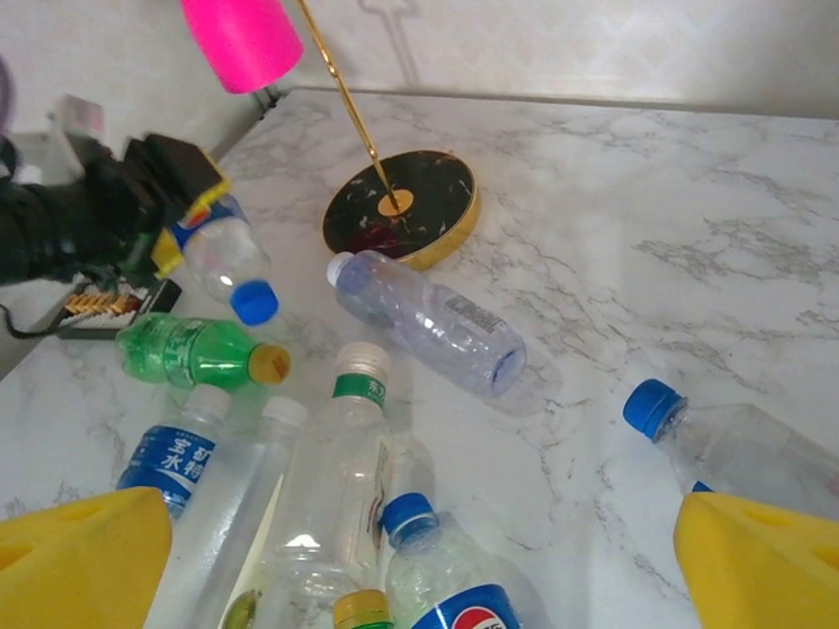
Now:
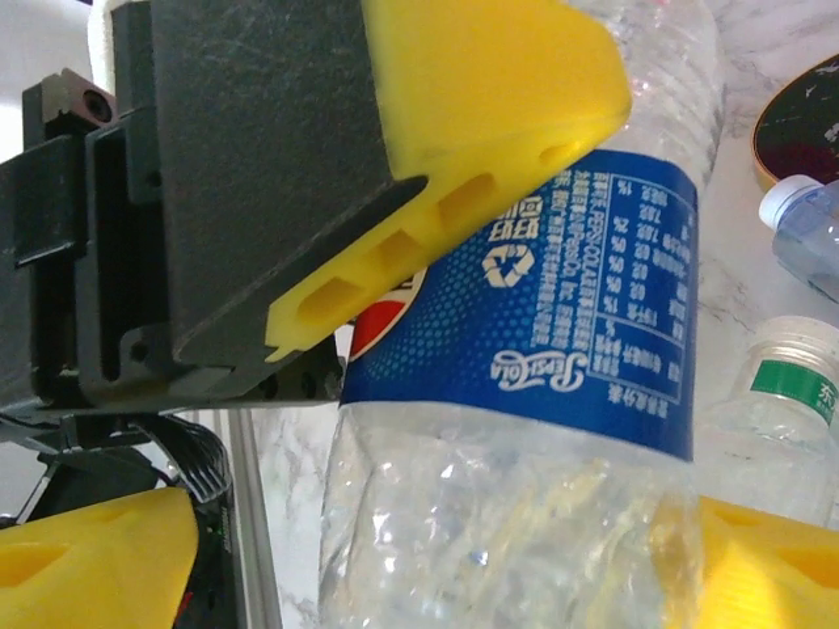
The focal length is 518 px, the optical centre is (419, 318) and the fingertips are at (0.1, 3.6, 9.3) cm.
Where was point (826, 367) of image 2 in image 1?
[373, 370]
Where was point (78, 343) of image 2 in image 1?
out of view
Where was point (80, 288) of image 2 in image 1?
out of view
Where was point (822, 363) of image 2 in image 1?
[370, 368]
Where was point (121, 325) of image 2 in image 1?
out of view
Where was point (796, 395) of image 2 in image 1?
[354, 392]
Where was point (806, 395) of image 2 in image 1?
[360, 390]
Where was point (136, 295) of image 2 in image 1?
out of view
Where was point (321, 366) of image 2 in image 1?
out of view
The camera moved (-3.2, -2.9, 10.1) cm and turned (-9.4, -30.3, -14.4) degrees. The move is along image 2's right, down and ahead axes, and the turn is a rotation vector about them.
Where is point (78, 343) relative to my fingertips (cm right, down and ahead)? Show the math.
Match in image 1: out of view, so can't triangulate
Depth ~ 7.4 cm
Right of the camera = (x - centre x) * depth / focal length = (78 - 419) * 7.4 / 518 = -4.9 cm
Down from the camera = (y - centre y) * depth / focal length = (343 - 318) * 7.4 / 518 = 0.4 cm
From the fingertips = (right, down, depth) - fingertips = (-4.9, 0.4, 7.4) - (0.1, 3.6, 9.3) = (-5.0, -3.2, -1.9) cm
Between the fingers? no
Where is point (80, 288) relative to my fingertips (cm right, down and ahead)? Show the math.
Match in image 1: out of view, so can't triangulate
Depth ~ 7.5 cm
Right of the camera = (x - centre x) * depth / focal length = (80 - 419) * 7.5 / 518 = -4.9 cm
Down from the camera = (y - centre y) * depth / focal length = (288 - 318) * 7.5 / 518 = -0.4 cm
From the fingertips = (right, down, depth) - fingertips = (-4.9, -0.4, 7.5) - (0.1, 3.6, 9.3) = (-5.0, -4.0, -1.8) cm
Between the fingers? no
